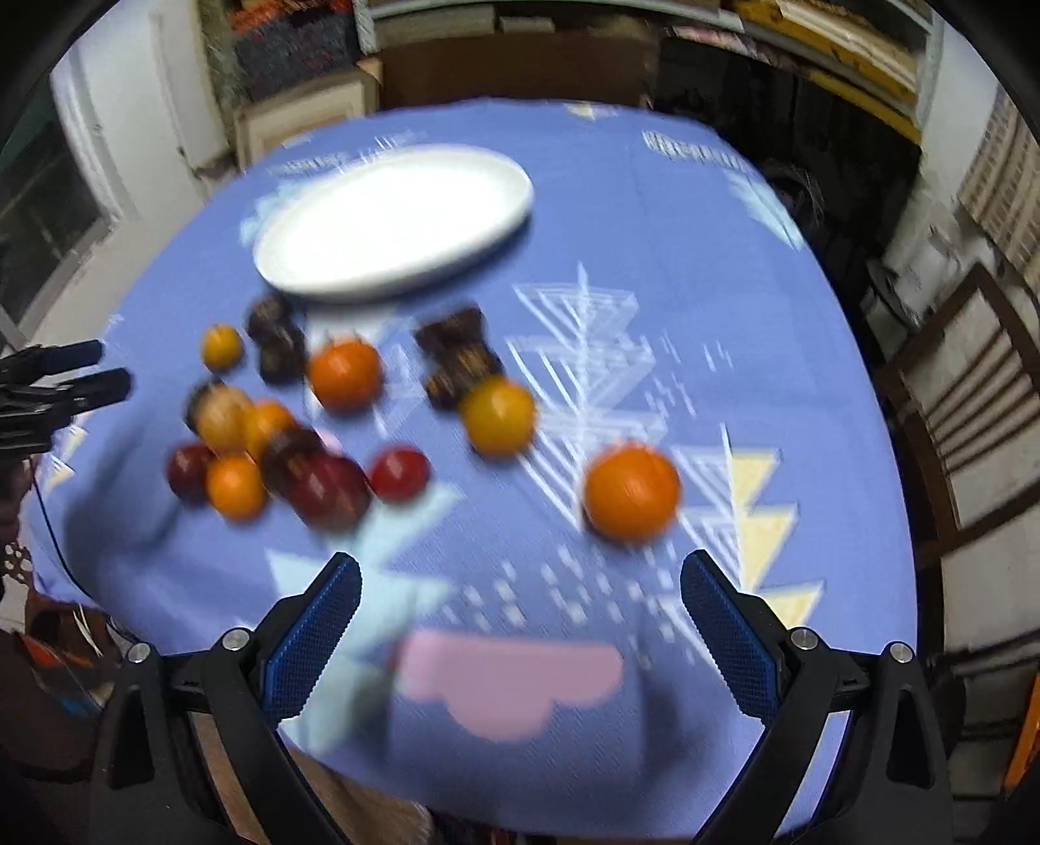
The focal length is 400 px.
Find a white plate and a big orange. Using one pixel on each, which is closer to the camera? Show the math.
White plate: at (391, 221), depth: about 32.1 cm
Big orange: at (634, 488), depth: about 16.3 cm
Compare the depths: 16.3 < 32.1
Closer to the camera: big orange
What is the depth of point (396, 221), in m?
0.320
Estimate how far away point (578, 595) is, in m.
0.174
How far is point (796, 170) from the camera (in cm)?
79.5
